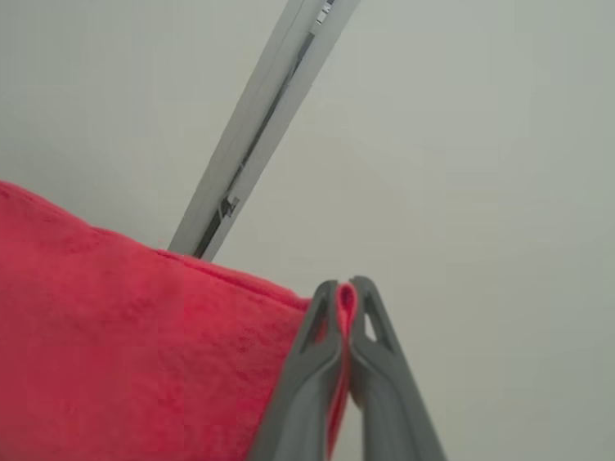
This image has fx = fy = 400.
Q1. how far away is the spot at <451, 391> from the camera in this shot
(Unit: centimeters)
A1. 49.5 cm

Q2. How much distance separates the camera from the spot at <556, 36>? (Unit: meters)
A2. 0.395 m

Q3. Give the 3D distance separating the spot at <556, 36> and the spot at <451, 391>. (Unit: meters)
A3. 0.421 m

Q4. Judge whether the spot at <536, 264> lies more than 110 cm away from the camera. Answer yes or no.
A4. no

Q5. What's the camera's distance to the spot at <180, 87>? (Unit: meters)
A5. 0.597 m

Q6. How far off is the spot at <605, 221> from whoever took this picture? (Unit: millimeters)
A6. 395 mm

